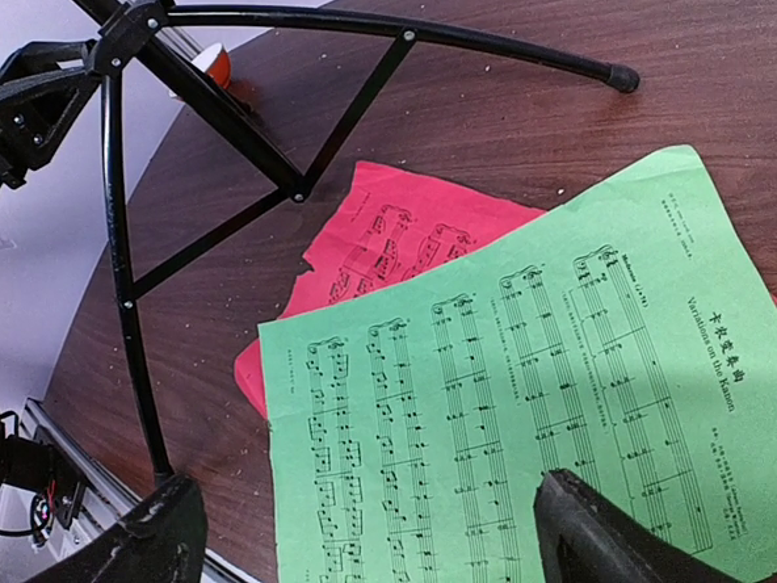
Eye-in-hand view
Query: If the green page @ (x=600, y=345) got shoved toward the red paper page @ (x=402, y=222), would it move to the right from the camera's view?
Result: no
Query: If the green page @ (x=600, y=345) were slid sideways to the nearer side edge of the photo, which edge would it reach, right or left?
Result: right
Query: If the two objects were slid sideways until they lined up along the camera's line of sight, which would block the other from view, the red paper page @ (x=402, y=222) or the green page @ (x=600, y=345)?
Result: the green page
